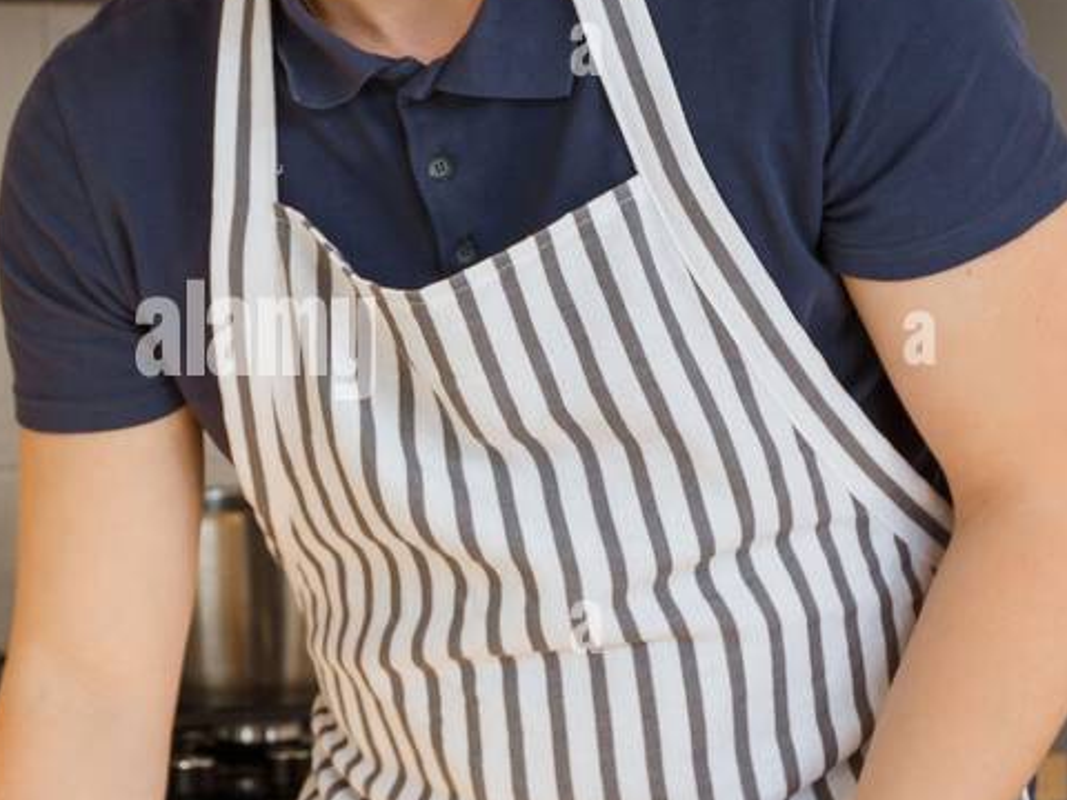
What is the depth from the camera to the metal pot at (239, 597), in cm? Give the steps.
Edges: (235, 489), (235, 709)
True size across the view ≈ 17.6 cm
Apparent size = 709 − 489 = 220 px
Focal length ≈ 2700 px
Distance from the camera = focal length × true size ÷ apparent size = 2700 × 17.6 ÷ 220 = 216.0 cm
